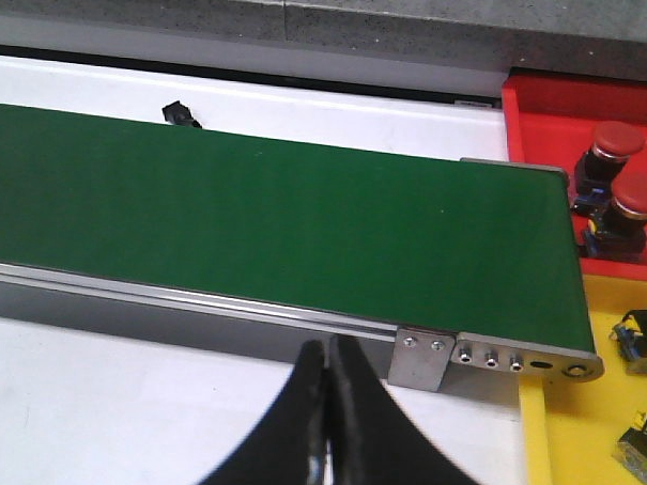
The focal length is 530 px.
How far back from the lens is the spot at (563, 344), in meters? around 0.294m
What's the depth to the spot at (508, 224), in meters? around 0.352m
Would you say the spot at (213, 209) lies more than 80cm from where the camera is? nope
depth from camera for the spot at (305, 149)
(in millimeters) around 399mm
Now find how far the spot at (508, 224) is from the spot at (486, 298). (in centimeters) around 6.4cm
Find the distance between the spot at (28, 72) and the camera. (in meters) around 0.589m
